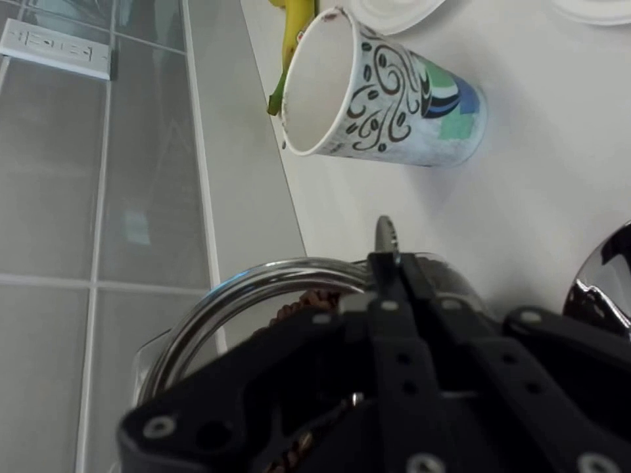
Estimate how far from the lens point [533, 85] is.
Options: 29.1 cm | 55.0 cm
29.1 cm
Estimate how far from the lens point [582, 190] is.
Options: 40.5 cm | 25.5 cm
25.5 cm
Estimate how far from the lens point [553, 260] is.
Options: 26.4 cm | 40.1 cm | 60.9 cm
26.4 cm
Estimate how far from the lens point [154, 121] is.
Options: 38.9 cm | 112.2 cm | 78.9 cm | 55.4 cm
55.4 cm
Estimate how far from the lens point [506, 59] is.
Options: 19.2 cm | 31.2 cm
31.2 cm
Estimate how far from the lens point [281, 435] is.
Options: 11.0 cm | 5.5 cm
11.0 cm
